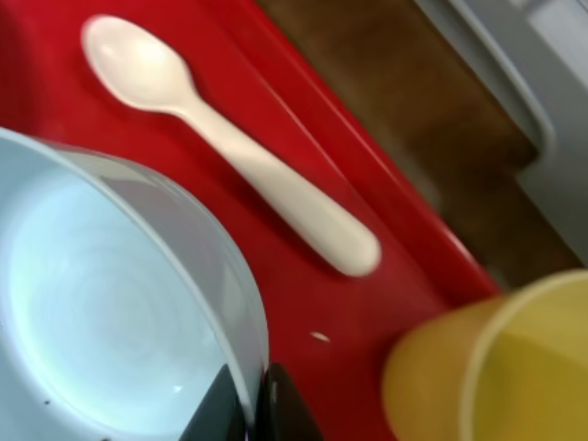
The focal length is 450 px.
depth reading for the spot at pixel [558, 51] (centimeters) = 17
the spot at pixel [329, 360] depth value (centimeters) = 18
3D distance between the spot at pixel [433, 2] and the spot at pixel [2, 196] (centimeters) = 21
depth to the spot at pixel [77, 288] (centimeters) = 14
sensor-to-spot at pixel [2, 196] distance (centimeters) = 13
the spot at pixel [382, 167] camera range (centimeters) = 19
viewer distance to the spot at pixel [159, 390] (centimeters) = 13
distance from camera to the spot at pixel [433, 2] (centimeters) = 22
